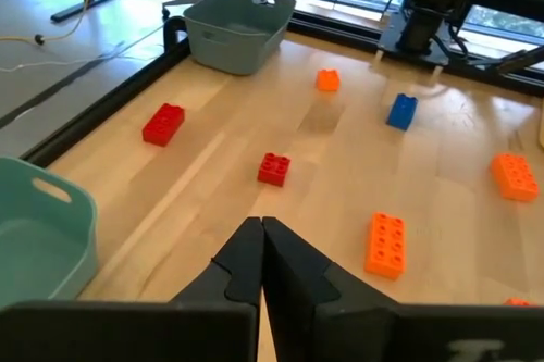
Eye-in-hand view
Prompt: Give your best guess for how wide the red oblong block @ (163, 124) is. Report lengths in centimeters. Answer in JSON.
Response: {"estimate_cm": 3.8}

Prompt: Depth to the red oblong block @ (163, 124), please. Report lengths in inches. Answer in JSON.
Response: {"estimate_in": 18.3}

